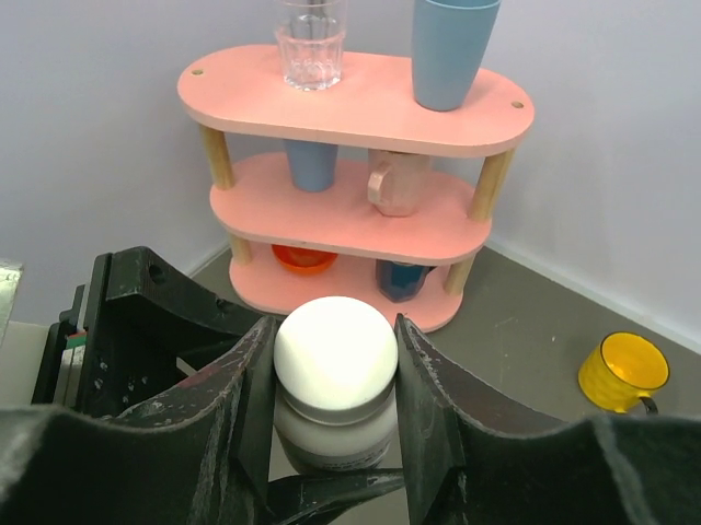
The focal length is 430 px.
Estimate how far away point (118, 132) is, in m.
0.570
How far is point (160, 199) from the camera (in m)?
0.680
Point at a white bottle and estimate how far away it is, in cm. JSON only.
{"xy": [334, 360], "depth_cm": 12.8}
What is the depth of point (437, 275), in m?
0.733
